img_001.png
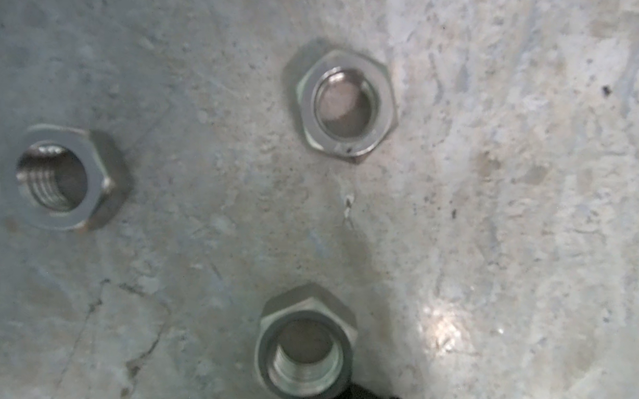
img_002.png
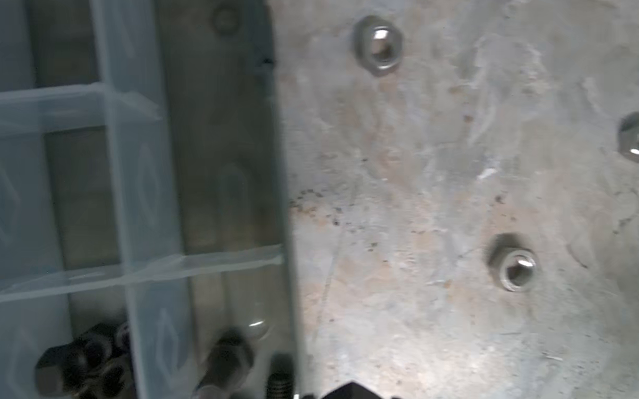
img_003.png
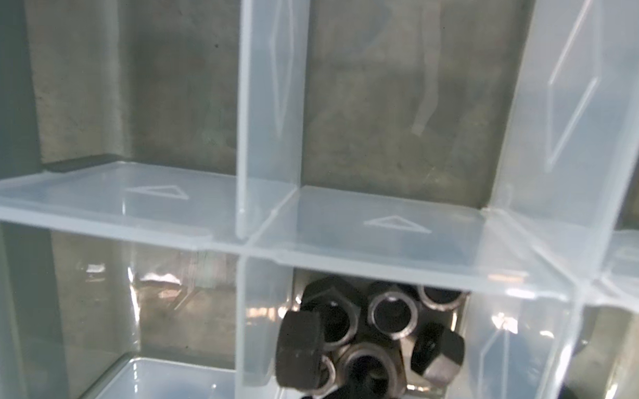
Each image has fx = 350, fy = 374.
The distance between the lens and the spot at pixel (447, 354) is 11 cm.
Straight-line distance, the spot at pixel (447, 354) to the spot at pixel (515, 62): 9 cm.
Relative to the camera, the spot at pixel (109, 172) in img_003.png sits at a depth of 11 cm.
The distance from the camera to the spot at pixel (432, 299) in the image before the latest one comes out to 20 cm.
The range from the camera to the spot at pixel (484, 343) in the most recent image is 10 cm.
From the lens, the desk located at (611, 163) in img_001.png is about 9 cm away.
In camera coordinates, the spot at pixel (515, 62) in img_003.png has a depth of 10 cm.
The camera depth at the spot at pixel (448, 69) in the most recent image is 11 cm.
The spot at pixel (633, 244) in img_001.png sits 9 cm from the camera.
